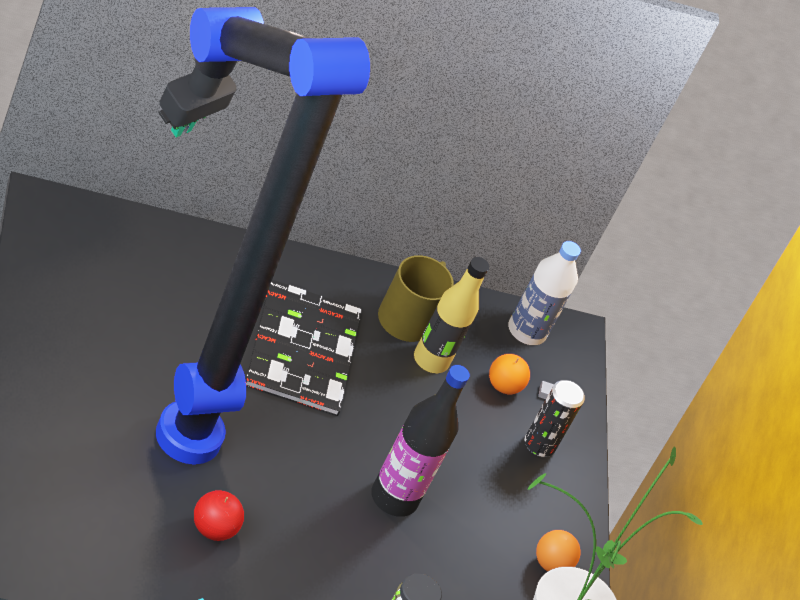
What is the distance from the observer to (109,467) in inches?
179.99

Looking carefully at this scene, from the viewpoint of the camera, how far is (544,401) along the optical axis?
4.807 meters

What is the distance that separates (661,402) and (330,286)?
1296 millimetres

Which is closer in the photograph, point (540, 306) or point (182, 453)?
point (182, 453)

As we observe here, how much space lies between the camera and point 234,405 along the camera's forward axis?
14.944ft

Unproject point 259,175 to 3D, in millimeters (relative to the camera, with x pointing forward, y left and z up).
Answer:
(5197, 235, 208)

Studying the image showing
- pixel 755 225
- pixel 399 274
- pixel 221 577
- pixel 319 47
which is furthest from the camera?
pixel 755 225

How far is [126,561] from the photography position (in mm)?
4470

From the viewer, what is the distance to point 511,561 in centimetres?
469.9

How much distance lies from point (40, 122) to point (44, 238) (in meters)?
0.359

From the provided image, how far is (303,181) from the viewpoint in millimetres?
4248

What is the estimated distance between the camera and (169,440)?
4600mm

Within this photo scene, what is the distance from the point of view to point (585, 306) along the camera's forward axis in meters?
6.173

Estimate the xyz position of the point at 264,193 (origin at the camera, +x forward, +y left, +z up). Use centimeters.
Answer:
(427.9, 18.6, 14.6)

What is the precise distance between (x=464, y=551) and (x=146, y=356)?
1.859 feet

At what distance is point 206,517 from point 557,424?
0.611 m

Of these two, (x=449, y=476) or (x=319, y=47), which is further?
(x=449, y=476)
